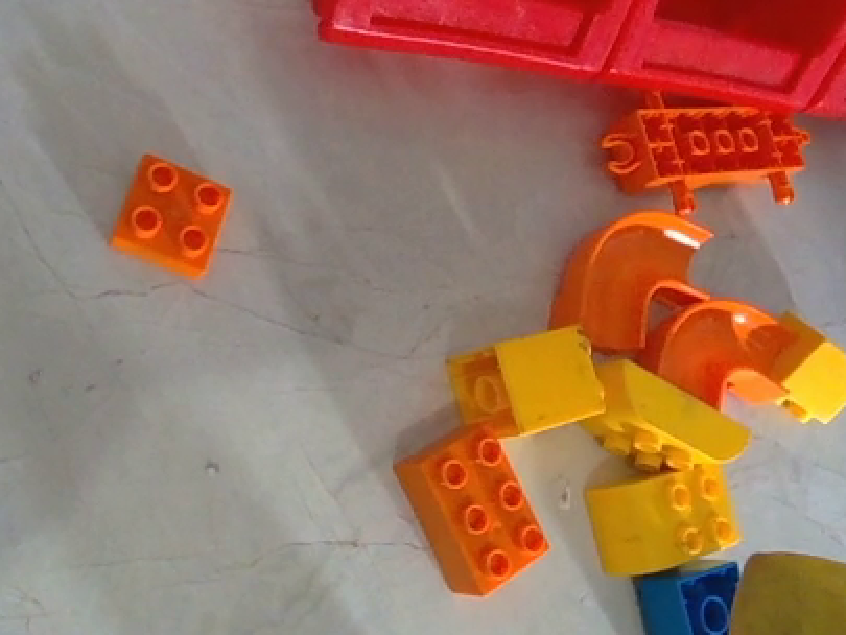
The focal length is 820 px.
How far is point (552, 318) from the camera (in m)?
0.322
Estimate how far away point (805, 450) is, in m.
0.361
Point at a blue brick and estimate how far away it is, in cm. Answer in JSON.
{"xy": [690, 600], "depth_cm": 29.3}
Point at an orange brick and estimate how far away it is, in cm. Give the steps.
Pixel: (462, 487)
Endpoints: (440, 444), (507, 581)
Size in pixels = √((507 − 440)² + (581 − 444)²) = 153 px
Physical size ≈ 4.8 cm
Depth = focal length × physical size ÷ size in pixels = 820 × 4.8 ÷ 153 = 25.7 cm
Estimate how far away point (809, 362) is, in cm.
34.1
